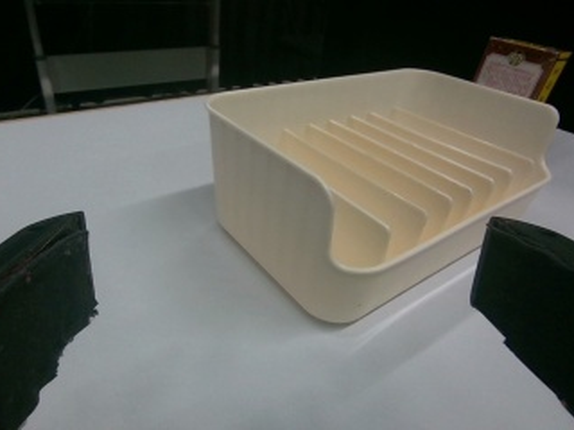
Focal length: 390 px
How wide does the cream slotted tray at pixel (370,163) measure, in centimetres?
24.2
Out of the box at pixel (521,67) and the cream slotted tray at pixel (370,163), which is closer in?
cream slotted tray
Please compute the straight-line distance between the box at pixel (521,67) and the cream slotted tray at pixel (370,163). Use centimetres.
21.0
